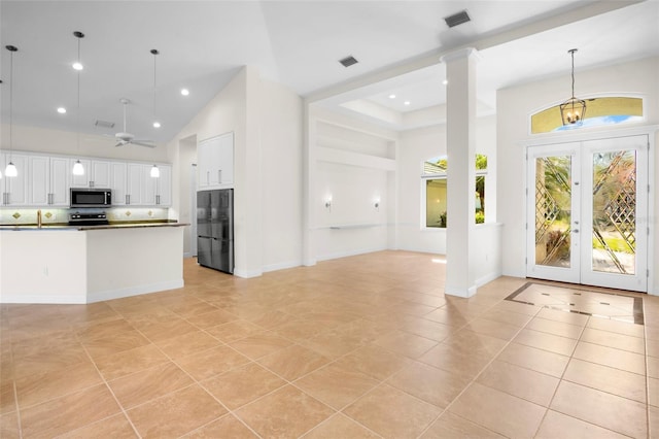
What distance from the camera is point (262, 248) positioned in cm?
659

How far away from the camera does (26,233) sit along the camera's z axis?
453 cm

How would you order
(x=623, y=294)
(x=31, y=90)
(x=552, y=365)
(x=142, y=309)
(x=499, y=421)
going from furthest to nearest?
(x=31, y=90), (x=623, y=294), (x=142, y=309), (x=552, y=365), (x=499, y=421)

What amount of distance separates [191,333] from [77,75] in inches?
207

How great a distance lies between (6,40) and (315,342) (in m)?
6.15

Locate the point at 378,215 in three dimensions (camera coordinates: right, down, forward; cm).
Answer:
(146, -11, 1002)

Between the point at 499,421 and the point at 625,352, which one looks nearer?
the point at 499,421

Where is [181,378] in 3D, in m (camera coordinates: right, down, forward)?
(-1.14, 1.22, 2.58)

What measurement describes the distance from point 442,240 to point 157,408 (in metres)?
8.25

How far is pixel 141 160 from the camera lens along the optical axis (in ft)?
28.3

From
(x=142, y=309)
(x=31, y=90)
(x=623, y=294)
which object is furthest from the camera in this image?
(x=31, y=90)

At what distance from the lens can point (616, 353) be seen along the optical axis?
9.90ft

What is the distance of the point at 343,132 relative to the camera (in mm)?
8836

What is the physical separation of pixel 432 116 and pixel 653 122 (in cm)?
451

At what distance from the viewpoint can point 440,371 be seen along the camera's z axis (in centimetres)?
268

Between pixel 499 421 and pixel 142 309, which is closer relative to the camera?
pixel 499 421

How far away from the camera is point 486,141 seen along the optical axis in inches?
325

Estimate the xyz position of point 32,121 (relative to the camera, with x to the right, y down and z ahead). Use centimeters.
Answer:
(-626, -207, 705)

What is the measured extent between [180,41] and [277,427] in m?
5.55

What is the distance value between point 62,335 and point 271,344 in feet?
7.20

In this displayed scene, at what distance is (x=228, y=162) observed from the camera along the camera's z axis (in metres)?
6.55

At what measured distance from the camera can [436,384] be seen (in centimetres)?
248
